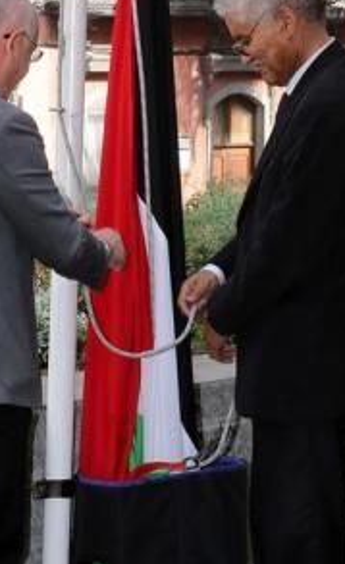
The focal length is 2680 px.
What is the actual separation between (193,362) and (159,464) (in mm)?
1050

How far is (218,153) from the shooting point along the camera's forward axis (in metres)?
40.8

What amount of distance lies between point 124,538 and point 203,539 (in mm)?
182

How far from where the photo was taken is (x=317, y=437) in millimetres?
5964

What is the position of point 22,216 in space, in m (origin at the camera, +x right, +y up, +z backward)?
(-0.31, 0.14, -5.54)

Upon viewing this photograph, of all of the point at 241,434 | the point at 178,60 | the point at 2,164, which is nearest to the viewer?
the point at 2,164

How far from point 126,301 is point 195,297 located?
0.53 feet

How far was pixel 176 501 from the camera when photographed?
6091mm

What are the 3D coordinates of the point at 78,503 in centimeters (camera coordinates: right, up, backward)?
(-22, -51, -617)

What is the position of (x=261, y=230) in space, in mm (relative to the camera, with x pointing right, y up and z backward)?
(194, 114, -5865)

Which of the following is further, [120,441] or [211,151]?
[211,151]

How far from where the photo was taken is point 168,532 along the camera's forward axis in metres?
6.08

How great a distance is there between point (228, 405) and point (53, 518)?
95 cm

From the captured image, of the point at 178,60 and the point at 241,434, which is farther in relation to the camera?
the point at 178,60

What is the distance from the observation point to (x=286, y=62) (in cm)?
599

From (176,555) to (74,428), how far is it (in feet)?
1.36

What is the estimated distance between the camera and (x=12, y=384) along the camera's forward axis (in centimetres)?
556

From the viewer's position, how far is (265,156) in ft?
19.7

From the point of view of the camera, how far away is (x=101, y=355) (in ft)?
20.2

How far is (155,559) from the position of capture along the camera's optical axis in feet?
19.9

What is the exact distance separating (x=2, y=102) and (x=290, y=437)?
3.35 ft

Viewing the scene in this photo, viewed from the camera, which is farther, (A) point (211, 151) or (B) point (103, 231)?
(A) point (211, 151)

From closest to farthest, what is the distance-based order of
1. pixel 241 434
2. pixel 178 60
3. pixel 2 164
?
pixel 2 164, pixel 241 434, pixel 178 60
